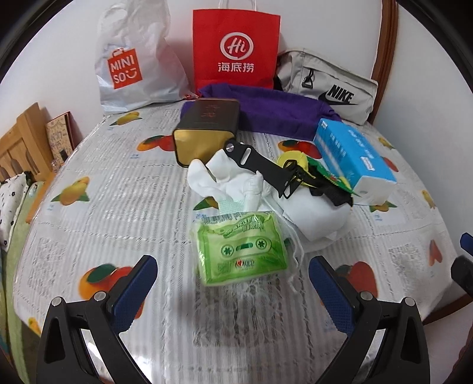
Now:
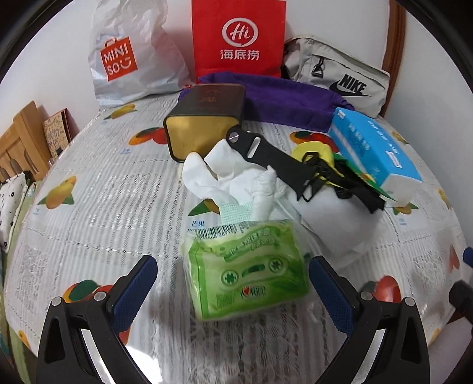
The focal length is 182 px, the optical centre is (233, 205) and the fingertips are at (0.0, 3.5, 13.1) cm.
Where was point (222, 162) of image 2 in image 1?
[220, 168]
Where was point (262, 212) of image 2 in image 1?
[251, 207]
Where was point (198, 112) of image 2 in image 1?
[200, 127]
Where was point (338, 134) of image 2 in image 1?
[321, 142]
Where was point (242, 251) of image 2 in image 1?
[236, 231]
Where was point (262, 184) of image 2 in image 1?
[252, 185]
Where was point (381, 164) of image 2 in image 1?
[355, 168]
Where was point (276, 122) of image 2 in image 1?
[267, 132]
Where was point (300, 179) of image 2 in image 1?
[281, 181]
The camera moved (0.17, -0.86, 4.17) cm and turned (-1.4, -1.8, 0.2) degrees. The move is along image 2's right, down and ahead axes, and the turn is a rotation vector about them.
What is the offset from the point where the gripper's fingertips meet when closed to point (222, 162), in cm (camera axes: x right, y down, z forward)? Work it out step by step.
Same point in image 1: (220, 168)
Lens distortion: small
Without the rotation = (220, 168) rotated by (1.4, 1.8, -0.2) degrees = (226, 163)
Shift in x = 226 − 222 = 4 px, too small to triangulate
Depth by eye ≈ 16.3 cm
Right of the camera = (x − centre x) × depth / focal length = (222 − 233) × 16.3 / 182 = -1.0 cm
Down from the camera = (y − centre y) × depth / focal length = (162 − 205) × 16.3 / 182 = -3.9 cm
Offset = (right, down, depth) − fingertips = (-1.0, -3.9, 16.3) − (0.0, 3.5, 13.1) = (-1.0, -7.4, 3.2) cm
Between the fingers? no
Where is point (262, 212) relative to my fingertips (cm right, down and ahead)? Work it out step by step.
Same point in image 1: (251, 207)
Lens distortion: small
Without the rotation = (251, 207) rotated by (1.4, 1.8, -0.2) degrees = (257, 202)
Shift in y = 202 − 212 = -10 px
Pixels from centre = 202 − 205 = -3 px
Depth = (focal length × move down − pixels from centre × move ahead) / shift = (182 × (-0.86) − (-3) × 4.17) / (-10) = (-156.52 − (-12.51)) / (-10) = -144.01 / (-10) = 14.4 cm
Right of the camera = (x − centre x) × depth / focal length = (262 − 233) × 14.4 / 182 = 2.3 cm
Down from the camera = (y − centre y) × depth / focal length = (212 − 205) × 14.4 / 182 = 0.6 cm
Offset = (right, down, depth) − fingertips = (2.3, 0.6, 14.4) − (0.0, 3.5, 13.1) = (2.3, -2.9, 1.3) cm
Between the fingers? no
